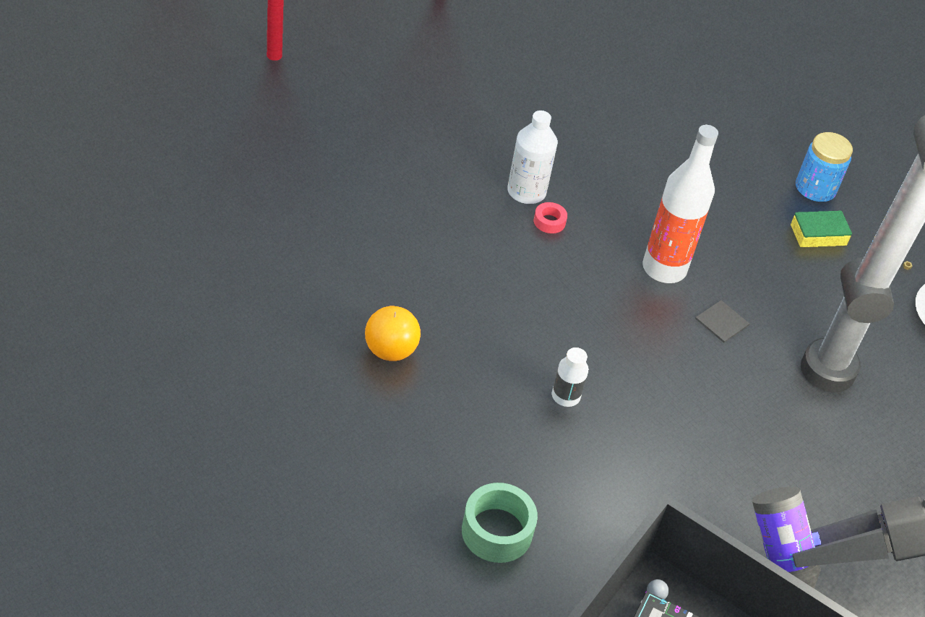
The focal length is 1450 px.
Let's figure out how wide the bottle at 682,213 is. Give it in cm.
7 centimeters
